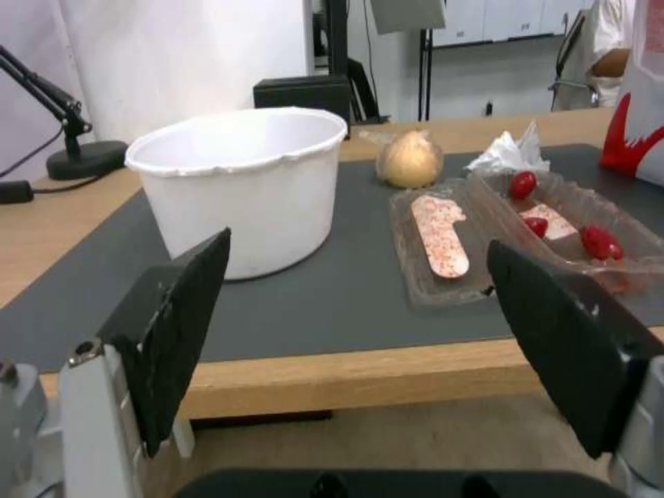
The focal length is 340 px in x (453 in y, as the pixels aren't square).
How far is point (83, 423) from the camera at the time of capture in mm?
61

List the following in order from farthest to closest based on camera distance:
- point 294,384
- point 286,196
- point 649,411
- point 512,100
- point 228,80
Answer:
point 512,100 > point 228,80 > point 286,196 > point 294,384 > point 649,411

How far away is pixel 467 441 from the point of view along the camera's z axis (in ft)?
3.647

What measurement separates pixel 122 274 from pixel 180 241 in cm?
8.8

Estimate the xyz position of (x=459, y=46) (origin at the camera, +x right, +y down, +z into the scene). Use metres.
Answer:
(1.069, -1.276, 2.784)

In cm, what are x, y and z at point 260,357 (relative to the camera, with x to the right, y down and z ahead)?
(-5.4, 6.2, 25.6)

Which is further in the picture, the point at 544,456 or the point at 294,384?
the point at 544,456

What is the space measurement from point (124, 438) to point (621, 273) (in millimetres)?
347

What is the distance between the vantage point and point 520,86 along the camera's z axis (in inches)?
119.40

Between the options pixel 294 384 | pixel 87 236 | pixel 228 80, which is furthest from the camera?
pixel 228 80

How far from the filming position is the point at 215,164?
17.77 inches

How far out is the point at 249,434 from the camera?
1178 mm

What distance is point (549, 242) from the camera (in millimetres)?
327

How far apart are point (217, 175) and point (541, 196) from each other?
0.367 m

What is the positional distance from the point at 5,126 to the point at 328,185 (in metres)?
0.760

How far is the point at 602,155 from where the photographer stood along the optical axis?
521 mm

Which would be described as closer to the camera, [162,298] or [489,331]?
[162,298]

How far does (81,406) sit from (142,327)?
0.017m

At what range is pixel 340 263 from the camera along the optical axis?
35.1 cm

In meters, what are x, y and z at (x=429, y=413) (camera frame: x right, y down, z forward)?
(0.353, 0.439, 1.200)

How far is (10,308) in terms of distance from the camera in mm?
321

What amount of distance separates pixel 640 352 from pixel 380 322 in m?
0.209

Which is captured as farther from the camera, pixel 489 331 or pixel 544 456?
pixel 544 456
